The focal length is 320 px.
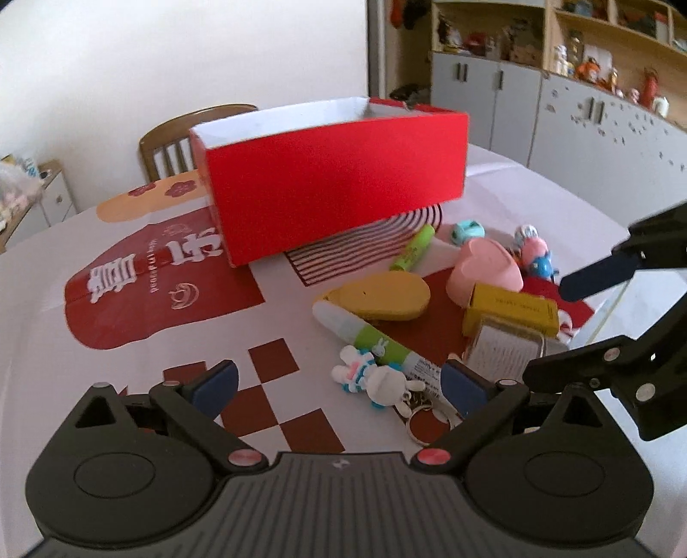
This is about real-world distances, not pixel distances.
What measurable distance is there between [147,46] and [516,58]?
223.9 cm

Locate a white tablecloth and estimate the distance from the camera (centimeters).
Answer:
[141, 318], 24.2 centimeters

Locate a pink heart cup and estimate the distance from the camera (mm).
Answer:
[485,271], 240 mm

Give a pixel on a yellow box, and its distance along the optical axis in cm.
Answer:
(511,308), 20.4 cm

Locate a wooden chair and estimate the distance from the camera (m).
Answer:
(171,142), 0.927 m

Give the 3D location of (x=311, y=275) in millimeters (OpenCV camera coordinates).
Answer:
(-25, -9, 285)

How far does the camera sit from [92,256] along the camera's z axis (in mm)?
325

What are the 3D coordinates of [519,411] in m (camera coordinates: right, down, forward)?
(0.051, 0.036, 0.076)

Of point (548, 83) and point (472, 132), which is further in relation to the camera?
point (472, 132)

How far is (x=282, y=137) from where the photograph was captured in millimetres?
224

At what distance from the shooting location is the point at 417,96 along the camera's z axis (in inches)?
100.03

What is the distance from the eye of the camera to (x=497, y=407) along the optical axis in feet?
0.253

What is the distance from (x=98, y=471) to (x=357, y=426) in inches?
6.05

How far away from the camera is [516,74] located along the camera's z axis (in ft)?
5.043

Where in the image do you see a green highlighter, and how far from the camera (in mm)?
[412, 248], 285 mm

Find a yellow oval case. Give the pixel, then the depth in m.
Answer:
[382, 295], 0.241 m

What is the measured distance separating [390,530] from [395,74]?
337.8cm

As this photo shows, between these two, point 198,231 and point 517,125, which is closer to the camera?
point 198,231

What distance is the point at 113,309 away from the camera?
0.250m

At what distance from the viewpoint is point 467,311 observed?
8.32 inches

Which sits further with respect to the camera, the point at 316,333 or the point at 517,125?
the point at 517,125

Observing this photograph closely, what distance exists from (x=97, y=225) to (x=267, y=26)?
0.988m

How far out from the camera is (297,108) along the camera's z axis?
411 mm
